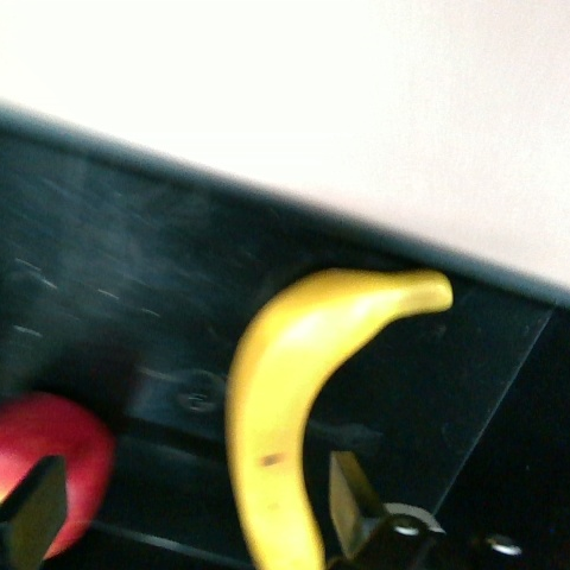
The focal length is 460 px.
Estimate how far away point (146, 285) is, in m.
0.23
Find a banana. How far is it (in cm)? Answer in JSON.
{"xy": [310, 329], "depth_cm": 19.5}
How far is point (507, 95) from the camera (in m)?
0.19
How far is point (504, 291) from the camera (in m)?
0.22
